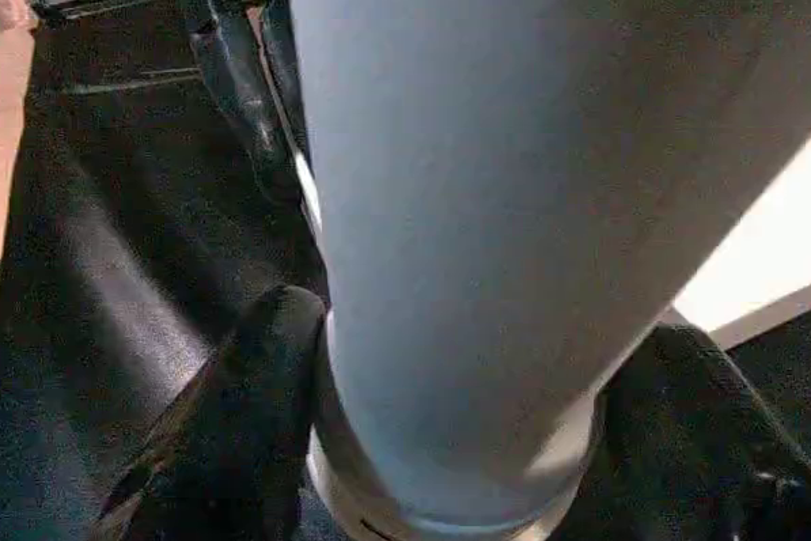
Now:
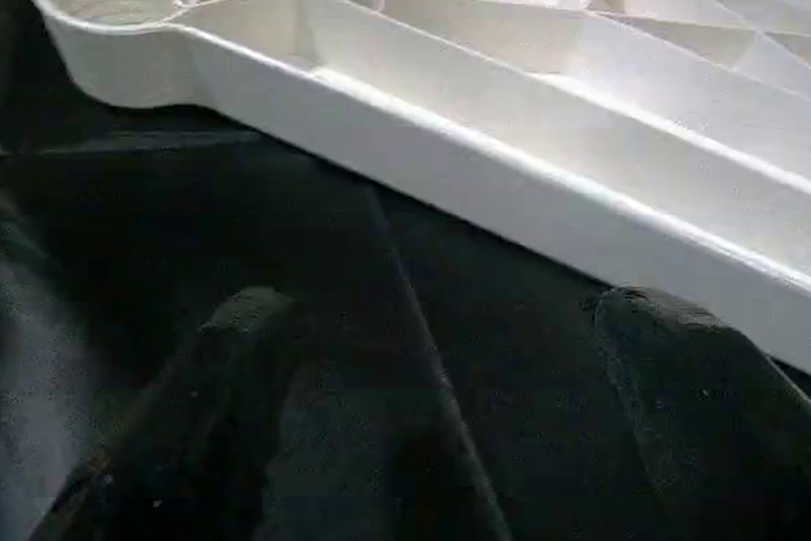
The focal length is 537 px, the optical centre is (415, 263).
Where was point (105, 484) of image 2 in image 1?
on the gripper
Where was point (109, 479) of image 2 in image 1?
on the gripper
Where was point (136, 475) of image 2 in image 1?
on the gripper
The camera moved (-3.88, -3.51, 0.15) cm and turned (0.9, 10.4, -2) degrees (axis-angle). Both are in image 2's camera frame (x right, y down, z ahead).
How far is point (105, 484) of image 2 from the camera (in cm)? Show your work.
In image 1: it moves with the camera, so can't triangulate
Depth by eye ≈ 5.6 cm
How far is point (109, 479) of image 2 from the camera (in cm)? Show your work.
In image 1: it moves with the camera, so can't triangulate
Depth by eye ≈ 5.7 cm
